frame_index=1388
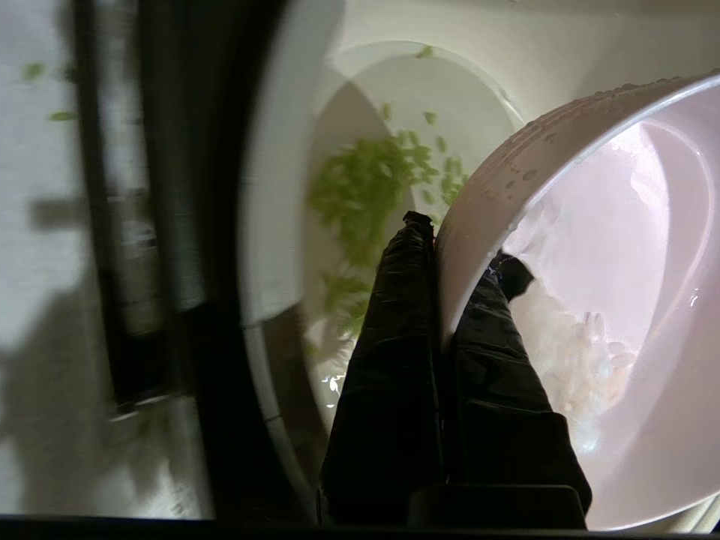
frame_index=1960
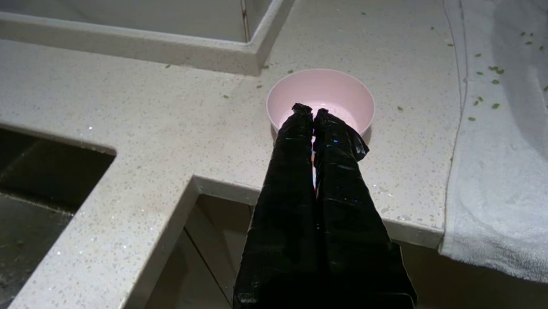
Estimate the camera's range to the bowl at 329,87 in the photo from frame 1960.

43 centimeters.

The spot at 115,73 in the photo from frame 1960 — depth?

51 centimeters.

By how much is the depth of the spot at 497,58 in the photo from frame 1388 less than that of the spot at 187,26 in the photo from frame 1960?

21 centimeters.

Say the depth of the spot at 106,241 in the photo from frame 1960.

35 centimeters.

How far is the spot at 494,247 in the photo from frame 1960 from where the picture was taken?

33 centimeters.

